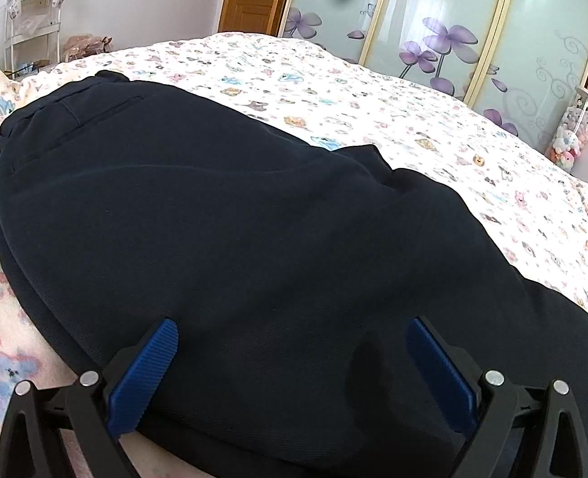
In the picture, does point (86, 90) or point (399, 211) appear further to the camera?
point (86, 90)

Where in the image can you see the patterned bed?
(384,97)

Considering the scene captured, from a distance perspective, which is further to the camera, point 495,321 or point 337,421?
point 495,321

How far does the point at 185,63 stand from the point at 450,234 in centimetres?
55.8

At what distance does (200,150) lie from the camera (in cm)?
16.4

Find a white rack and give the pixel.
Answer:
(31, 23)

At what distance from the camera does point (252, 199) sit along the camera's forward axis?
0.14 metres

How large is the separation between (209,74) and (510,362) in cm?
55.8

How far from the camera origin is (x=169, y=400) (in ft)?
0.27

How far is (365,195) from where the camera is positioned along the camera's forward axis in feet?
0.52

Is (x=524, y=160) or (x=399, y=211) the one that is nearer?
(x=399, y=211)

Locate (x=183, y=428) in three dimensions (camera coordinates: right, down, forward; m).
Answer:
(-0.040, 0.069, 0.078)

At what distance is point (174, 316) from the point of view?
101mm

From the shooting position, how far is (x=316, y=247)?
0.13 m

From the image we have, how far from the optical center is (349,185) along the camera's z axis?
0.16 metres

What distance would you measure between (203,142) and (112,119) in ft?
0.29

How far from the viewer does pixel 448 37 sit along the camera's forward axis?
4.442 ft

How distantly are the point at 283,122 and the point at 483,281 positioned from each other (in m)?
0.27

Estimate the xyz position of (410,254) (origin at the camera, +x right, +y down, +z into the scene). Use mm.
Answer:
(61, 8, 137)
